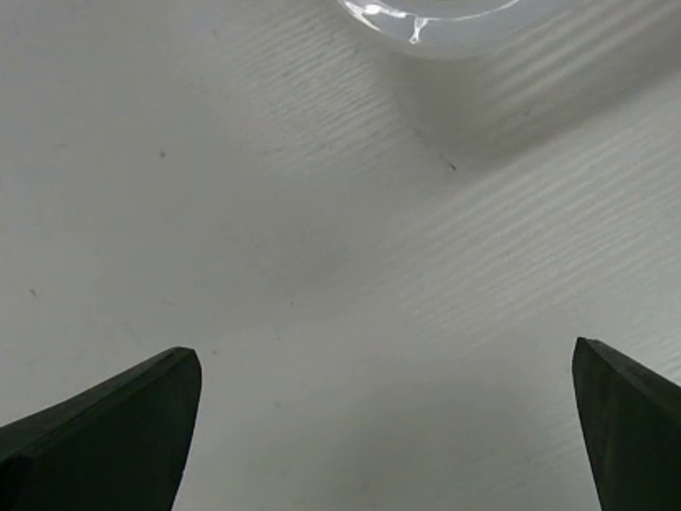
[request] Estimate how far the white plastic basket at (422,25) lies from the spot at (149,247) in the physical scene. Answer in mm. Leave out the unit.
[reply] 174
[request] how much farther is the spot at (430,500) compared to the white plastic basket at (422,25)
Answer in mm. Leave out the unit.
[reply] 120
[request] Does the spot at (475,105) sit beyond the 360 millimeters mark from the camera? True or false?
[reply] false
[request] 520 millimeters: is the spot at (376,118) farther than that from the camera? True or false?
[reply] false
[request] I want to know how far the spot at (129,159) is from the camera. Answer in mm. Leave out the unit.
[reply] 291
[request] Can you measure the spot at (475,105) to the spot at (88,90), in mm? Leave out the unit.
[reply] 164
